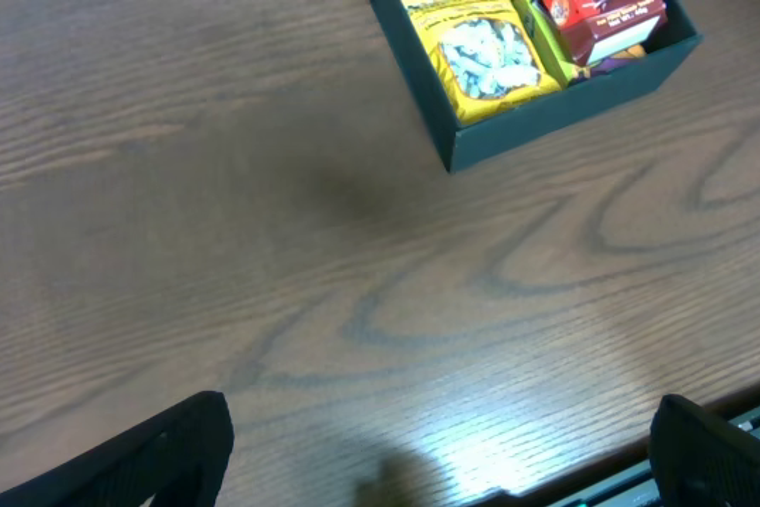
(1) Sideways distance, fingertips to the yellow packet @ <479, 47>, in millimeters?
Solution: 34 mm to the right.
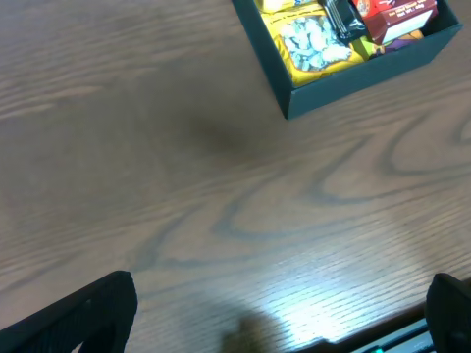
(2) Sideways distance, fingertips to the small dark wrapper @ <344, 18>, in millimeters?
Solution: 75 mm to the right.
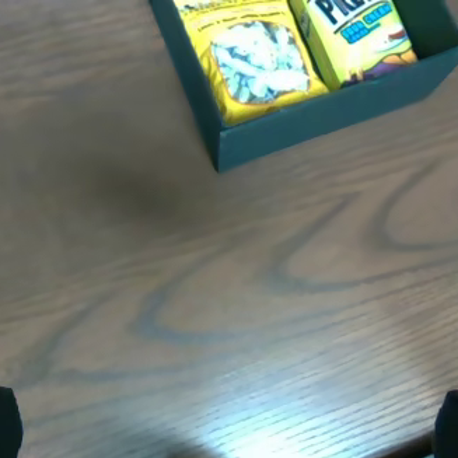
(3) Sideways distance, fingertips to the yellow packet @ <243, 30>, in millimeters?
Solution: 16 mm to the right.
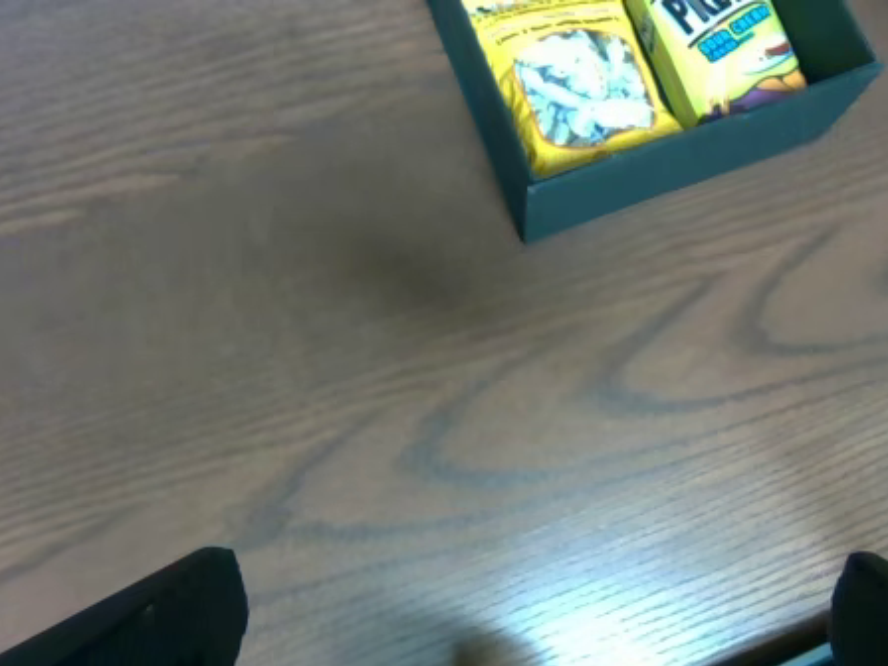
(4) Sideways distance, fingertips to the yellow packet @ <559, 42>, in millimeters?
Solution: 16 mm to the right.
